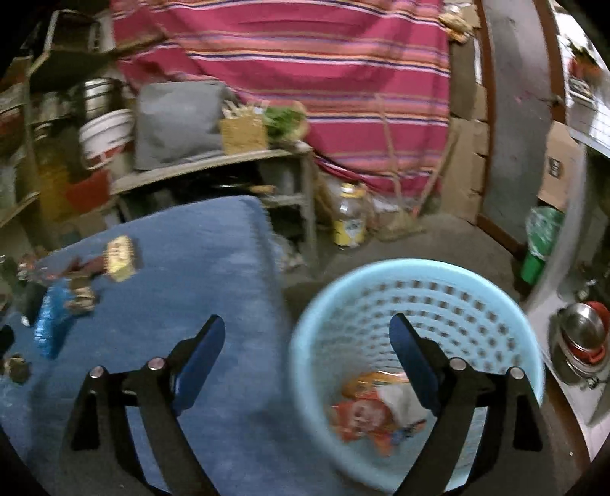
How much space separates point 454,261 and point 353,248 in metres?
0.548

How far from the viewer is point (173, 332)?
201mm

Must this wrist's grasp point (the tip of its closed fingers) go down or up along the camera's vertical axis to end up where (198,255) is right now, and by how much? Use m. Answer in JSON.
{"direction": "up", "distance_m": 0.030}

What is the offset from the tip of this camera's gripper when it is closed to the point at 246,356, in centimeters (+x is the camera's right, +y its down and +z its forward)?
(-5.1, 5.2, 4.9)

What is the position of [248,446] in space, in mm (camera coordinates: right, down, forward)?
(-38, 131, 112)

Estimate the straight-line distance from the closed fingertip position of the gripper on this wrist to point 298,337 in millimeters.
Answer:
70

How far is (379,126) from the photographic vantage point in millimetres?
1125

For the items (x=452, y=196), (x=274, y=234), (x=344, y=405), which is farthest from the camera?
(x=452, y=196)

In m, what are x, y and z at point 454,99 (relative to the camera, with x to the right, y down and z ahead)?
(0.951, -0.967, 1.040)

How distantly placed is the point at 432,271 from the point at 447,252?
3.409 feet

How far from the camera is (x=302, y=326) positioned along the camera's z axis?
7.79 inches

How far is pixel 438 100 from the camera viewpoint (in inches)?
40.86

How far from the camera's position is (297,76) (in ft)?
2.931

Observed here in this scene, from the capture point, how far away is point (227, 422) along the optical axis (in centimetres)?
12.7

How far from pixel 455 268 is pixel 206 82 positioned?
91.2 centimetres

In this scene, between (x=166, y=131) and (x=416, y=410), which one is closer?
(x=416, y=410)

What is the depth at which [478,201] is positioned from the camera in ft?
3.991

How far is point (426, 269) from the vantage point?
0.259m

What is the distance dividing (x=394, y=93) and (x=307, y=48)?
21.43 inches

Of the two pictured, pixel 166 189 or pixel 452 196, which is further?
pixel 452 196

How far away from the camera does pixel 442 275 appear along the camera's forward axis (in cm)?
25.4

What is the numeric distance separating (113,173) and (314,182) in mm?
966

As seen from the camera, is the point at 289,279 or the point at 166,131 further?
the point at 289,279

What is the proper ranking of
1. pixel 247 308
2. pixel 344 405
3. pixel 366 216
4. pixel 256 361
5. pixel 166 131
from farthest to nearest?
pixel 366 216 → pixel 166 131 → pixel 344 405 → pixel 247 308 → pixel 256 361

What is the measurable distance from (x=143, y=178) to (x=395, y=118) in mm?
1277

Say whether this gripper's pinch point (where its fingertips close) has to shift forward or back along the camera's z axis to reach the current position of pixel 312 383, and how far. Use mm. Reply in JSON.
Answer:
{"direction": "forward", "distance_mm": 24}

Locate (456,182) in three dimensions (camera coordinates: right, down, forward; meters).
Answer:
(1.021, -0.460, 1.311)
